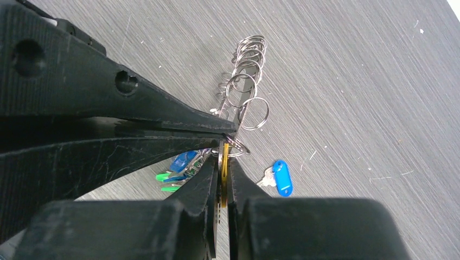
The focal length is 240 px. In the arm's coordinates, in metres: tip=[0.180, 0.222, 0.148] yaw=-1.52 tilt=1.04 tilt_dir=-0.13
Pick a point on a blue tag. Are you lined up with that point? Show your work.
Blue tag: pixel (280, 166)
Where the gripper would land if it went straight down: (190, 163)
Error right in the image ≈ 0.116 m
Error up in the image ≈ -0.004 m
Image right, in the arm's axes = (cos(yaw), sin(yaw)) = (cos(-1.52), sin(-1.52)) = (0.051, -0.999)
Image up, in the arm's axes = (-sin(yaw), cos(yaw)) = (0.999, 0.051)
Move = error right × image right + error up × image up = 0.116 × (0.051, -0.999) + (-0.004) × (0.999, 0.051) = (0.002, -0.116) m
New position = tip + move = (0.180, 0.222) + (0.002, -0.116) = (0.182, 0.106) m
Distance to move = √(0.002² + (-0.116)²) = 0.116 m
Lined up (within 0.02 m)? 0.116 ≥ 0.02, so no
